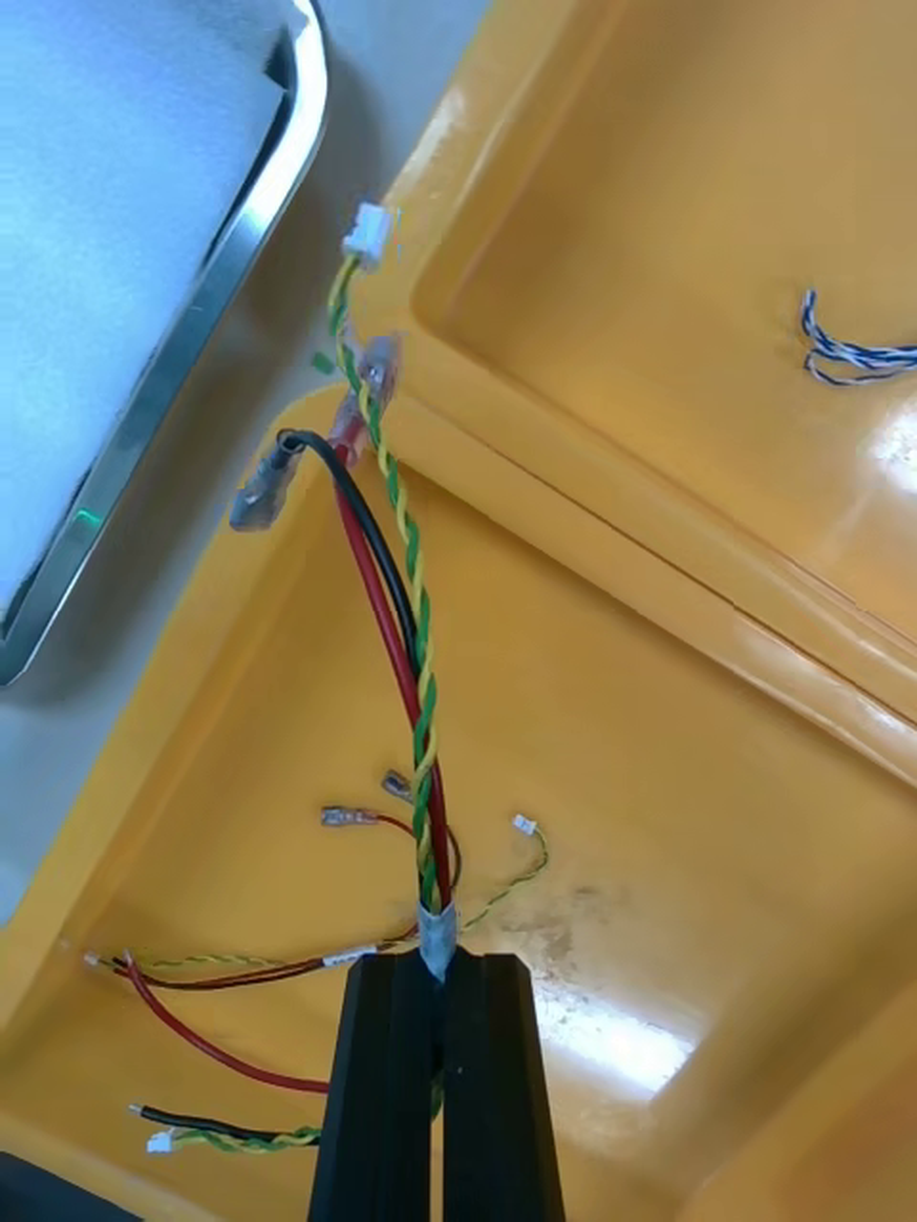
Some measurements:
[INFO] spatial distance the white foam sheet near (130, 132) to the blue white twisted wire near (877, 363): 24.5 cm
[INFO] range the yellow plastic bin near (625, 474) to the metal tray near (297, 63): 14.1 cm
